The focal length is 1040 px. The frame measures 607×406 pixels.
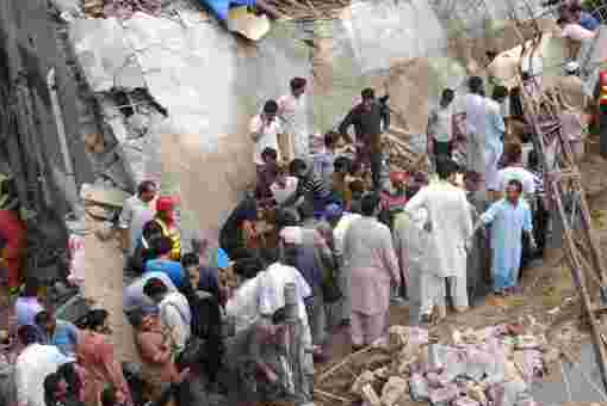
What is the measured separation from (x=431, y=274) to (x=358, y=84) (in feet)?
14.6

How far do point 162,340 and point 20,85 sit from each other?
6706mm

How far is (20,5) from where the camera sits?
12.9 m

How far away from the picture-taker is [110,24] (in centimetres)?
1164

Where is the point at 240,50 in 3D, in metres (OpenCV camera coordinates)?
(-0.73, -1.77, 12.28)

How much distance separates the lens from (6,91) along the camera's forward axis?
14877 millimetres

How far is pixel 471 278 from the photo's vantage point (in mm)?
9498

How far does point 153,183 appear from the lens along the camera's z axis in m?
9.99

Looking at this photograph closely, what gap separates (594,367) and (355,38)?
5.98 metres

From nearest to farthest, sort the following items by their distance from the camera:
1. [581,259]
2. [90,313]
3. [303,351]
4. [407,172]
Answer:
[303,351] < [90,313] < [581,259] < [407,172]

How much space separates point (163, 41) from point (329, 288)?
4412mm

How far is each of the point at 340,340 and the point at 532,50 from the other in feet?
15.5

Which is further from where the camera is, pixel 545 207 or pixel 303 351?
pixel 545 207

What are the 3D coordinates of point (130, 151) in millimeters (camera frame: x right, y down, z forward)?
(-1796, -544, 11165)

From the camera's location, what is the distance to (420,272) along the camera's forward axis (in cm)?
890

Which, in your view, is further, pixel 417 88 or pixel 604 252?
pixel 417 88

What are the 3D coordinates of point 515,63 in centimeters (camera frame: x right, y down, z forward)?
(240, -157, 1164)

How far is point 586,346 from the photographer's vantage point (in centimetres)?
843

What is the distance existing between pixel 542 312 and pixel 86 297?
13.7 feet

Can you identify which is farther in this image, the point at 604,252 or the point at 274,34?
the point at 274,34

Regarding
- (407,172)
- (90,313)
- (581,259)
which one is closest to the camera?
(90,313)

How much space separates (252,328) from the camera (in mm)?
8275

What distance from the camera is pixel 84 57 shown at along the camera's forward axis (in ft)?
36.7
